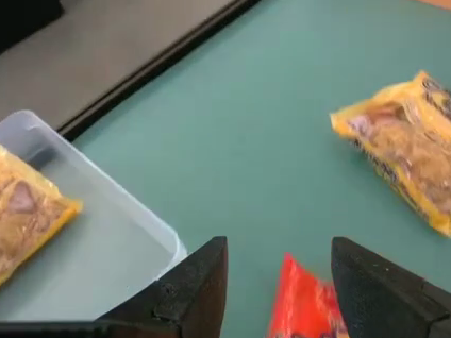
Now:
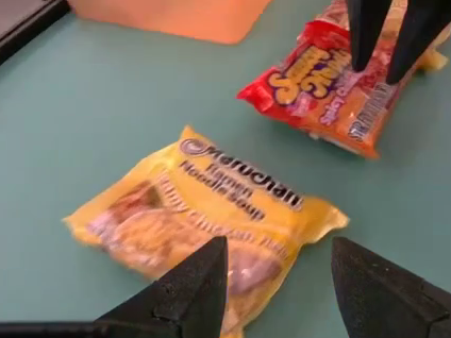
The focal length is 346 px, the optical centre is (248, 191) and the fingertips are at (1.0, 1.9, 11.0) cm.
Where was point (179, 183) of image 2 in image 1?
[419, 107]
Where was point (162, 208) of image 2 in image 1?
[406, 122]
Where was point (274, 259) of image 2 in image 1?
out of view
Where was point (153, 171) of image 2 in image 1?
[397, 96]
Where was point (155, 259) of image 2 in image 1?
[400, 153]
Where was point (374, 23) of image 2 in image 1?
out of view
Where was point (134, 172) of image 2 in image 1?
[382, 94]
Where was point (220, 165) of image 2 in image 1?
out of view
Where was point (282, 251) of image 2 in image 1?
out of view
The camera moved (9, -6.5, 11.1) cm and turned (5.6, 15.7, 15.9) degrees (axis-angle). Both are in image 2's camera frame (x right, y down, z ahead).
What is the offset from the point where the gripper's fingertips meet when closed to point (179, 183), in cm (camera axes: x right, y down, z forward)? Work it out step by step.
Same point in image 1: (419, 107)
Lens distortion: small
Corrected for the turn = (419, 107) rotated by (-5.6, -15.7, -15.9) degrees = (290, 120)
Parallax in x = 290 - 179 = 111 px
Pixels from centre = 290 - 248 = 42 px
Depth = (focal length · move right - pixels from centre · move ahead) / parallax = (346 · 9 - 42 · 11.1) / 111 = (3114 - 466.2) / 111 = 2647.8 / 111 = 23.9 cm
Right of the camera = (x - centre x) · depth / focal length = (179 - 248) · 23.9 / 346 = -4.8 cm
Down from the camera = (y - centre y) · depth / focal length = (183 - 191) · 23.9 / 346 = -0.6 cm
Offset = (right, down, depth) - fingertips = (-4.8, -0.6, 23.9) - (1.0, 1.9, 11.0) = (-5.8, -2.5, 12.9) cm
Between the fingers? no
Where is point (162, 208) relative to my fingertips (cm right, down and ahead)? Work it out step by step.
Same point in image 1: (406, 122)
Lens distortion: small
Corrected for the turn = (406, 122) rotated by (-5.6, -15.7, -15.9) degrees = (283, 136)
Parallax in x = 283 - 162 = 121 px
Pixels from centre = 283 - 248 = 35 px
Depth = (focal length · move right - pixels from centre · move ahead) / parallax = (346 · 9 - 35 · 11.1) / 121 = (3114 - 388.5) / 121 = 2725.5 / 121 = 22.5 cm
Right of the camera = (x - centre x) · depth / focal length = (162 - 248) · 22.5 / 346 = -5.6 cm
Down from the camera = (y - centre y) · depth / focal length = (208 - 191) · 22.5 / 346 = 1.1 cm
Offset = (right, down, depth) - fingertips = (-5.6, 1.1, 22.5) - (1.0, 1.9, 11.0) = (-6.6, -0.8, 11.5) cm
Between the fingers? no
